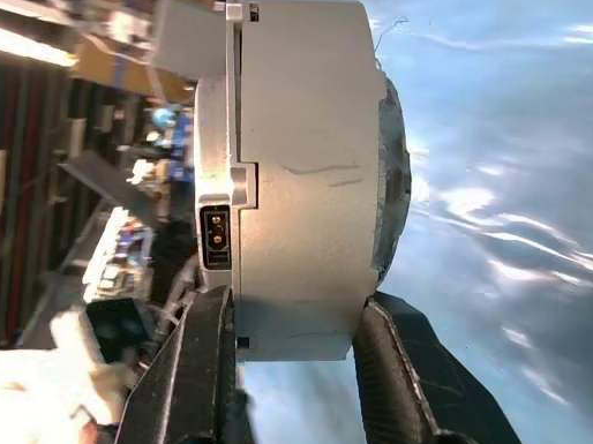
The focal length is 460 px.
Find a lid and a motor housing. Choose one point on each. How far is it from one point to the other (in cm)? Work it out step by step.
Lid: at (393, 152), depth ≈ 8.3 cm
Motor housing: at (302, 175), depth ≈ 8.2 cm
Offset in the image plane ≈ 1.7 cm
Depth offset = 8.3 − 8.2 = 0.1 cm
Straight-line distance = √(offset in the image plane² + depth offset²) = √(1.7² + 0.1²) = 1.7 cm
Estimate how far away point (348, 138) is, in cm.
8.3
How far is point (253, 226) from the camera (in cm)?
8.3
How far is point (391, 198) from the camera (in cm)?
8.6
